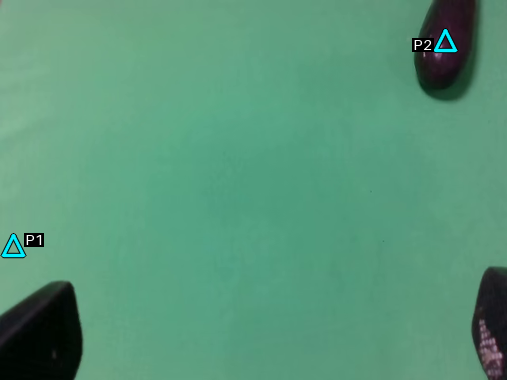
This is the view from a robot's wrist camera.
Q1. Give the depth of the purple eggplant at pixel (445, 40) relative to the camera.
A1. Roughly 39.1 cm from the viewpoint.

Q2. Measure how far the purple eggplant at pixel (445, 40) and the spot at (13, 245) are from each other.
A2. Best guess: 37.1 cm.

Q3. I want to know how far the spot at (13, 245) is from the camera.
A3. About 36.3 cm.

